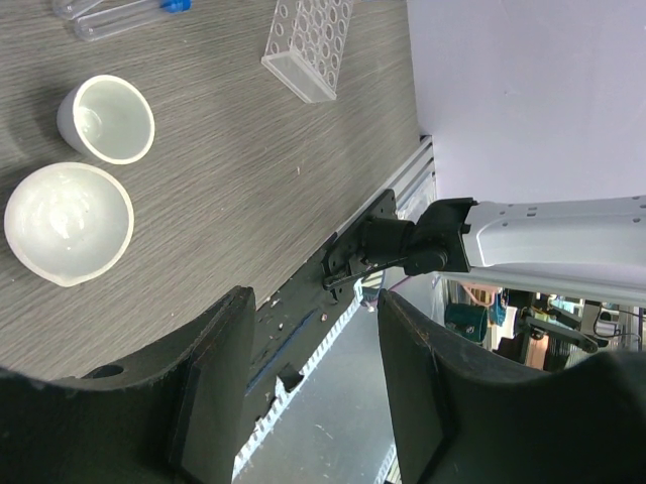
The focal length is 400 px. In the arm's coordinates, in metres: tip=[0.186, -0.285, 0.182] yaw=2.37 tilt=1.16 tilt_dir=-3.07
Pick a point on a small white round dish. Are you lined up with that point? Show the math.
Small white round dish: at (68, 214)
Going straight down, the gripper lands at: (103, 259)
Offset right in the image ≈ -0.014 m
Offset up in the image ≈ 0.026 m
Image right, in the arm's axes = (cos(yaw), sin(yaw)) = (cos(2.37), sin(2.37)) = (-0.717, 0.697)
Image up, in the arm's axes = (-sin(yaw), cos(yaw)) = (-0.697, -0.717)
Move = offset right · image right + offset up · image up = -0.014 · (-0.717, 0.697) + 0.026 · (-0.697, -0.717) = (-0.008, -0.028) m
Target = tip + move = (0.186, -0.285) + (-0.008, -0.028) = (0.178, -0.313) m
Distance to move = √((-0.008)² + (-0.028)²) = 0.029 m
Lined up (within 0.02 m)? 0.029 ≥ 0.02, so no
